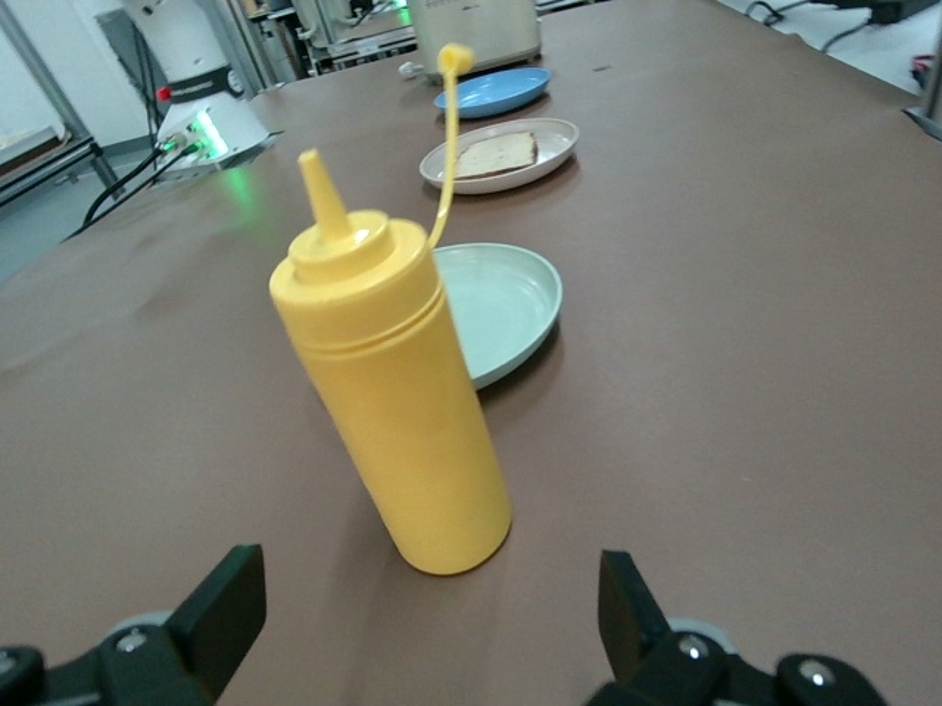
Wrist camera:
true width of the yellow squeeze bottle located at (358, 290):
5.8 centimeters
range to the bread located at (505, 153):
70.5 centimeters
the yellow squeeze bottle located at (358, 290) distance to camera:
19.2 centimeters
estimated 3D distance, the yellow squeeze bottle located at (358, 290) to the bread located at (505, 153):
56.6 centimeters
